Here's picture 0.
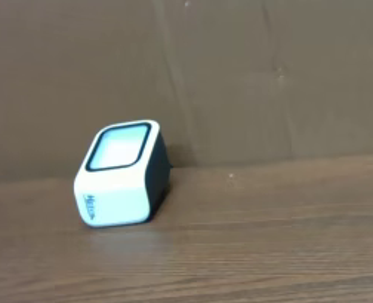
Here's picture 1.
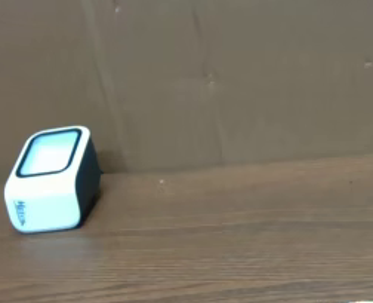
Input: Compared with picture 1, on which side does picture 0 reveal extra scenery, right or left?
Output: left
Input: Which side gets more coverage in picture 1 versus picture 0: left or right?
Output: right
